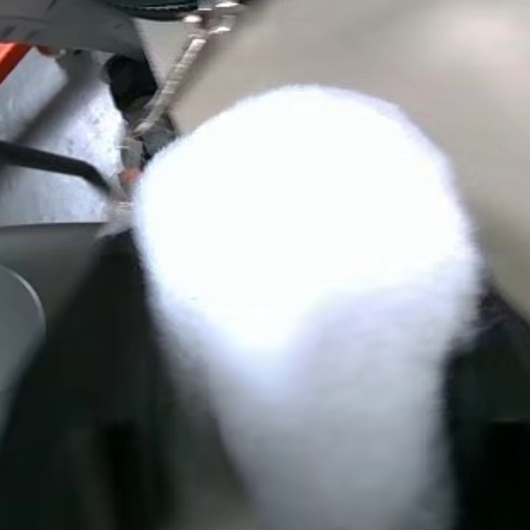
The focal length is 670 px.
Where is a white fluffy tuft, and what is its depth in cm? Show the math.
Location: (301, 259)
Edges: (183, 371), (479, 287)
Apparent size = √((479 − 183)² + (371 − 287)²) = 308 px
Actual size ≈ 3.1 cm
Distance = focal length × actual size / apparent size = 670 × 3.1 / 308 = 6.7 cm
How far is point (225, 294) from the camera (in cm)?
6.6
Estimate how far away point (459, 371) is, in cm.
6.3
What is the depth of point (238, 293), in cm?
6.6
